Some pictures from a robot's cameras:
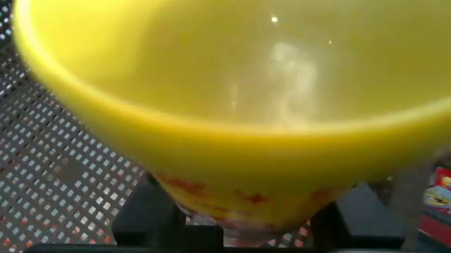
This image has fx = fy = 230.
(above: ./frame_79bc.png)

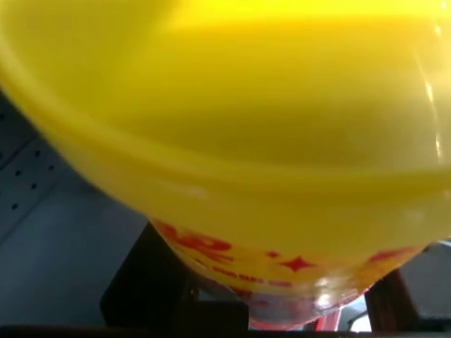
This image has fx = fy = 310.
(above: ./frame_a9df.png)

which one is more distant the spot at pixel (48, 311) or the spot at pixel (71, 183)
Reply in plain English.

Of the two, the spot at pixel (48, 311) and the spot at pixel (71, 183), the farther is the spot at pixel (71, 183).

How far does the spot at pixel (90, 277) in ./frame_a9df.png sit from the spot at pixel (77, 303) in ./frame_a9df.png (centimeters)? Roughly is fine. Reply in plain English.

The estimated distance from the spot at pixel (90, 277) in ./frame_a9df.png to the spot at pixel (77, 303) in ./frame_a9df.png is 2 cm.

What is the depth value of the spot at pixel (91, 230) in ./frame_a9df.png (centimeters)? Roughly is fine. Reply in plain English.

Looking through the camera, the spot at pixel (91, 230) in ./frame_a9df.png is about 31 cm away.

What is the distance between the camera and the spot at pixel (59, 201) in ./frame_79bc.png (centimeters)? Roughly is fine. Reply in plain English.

The depth of the spot at pixel (59, 201) in ./frame_79bc.png is 24 cm.

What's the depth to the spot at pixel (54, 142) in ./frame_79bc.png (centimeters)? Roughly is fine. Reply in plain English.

Along the camera's viewing axis, the spot at pixel (54, 142) in ./frame_79bc.png is 27 cm out.

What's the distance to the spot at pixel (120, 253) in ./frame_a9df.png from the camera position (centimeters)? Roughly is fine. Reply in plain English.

Relative to the camera, the spot at pixel (120, 253) in ./frame_a9df.png sits at a depth of 29 cm.

